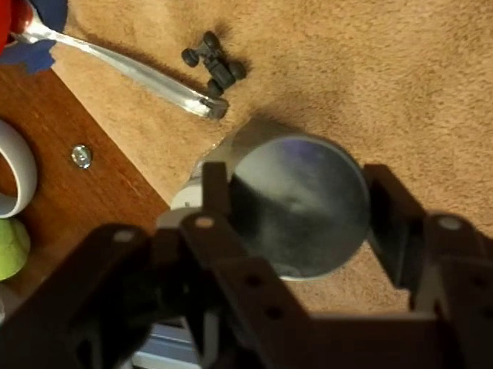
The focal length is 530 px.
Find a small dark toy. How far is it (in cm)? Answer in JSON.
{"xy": [229, 72], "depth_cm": 34.6}
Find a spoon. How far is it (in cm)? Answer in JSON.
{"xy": [206, 107], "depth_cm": 36.4}
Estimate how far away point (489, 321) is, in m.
0.086
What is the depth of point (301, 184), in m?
0.157
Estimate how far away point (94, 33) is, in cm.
39.5
